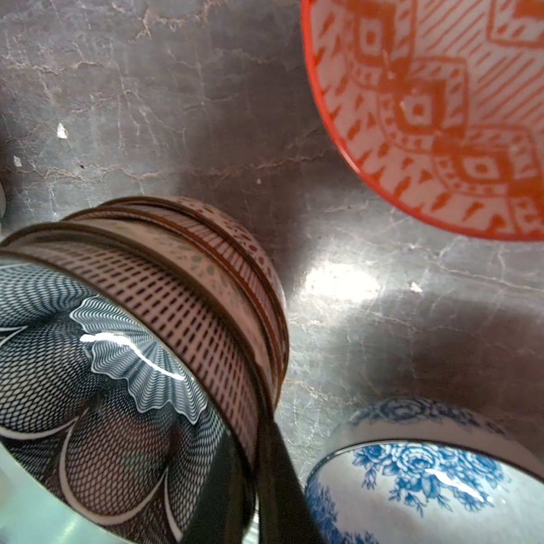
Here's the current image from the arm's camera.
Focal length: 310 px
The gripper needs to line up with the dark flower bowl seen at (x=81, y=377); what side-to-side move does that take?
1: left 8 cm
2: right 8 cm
1: left 8 cm
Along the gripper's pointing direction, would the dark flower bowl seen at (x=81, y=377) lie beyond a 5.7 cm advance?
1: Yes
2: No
2: No
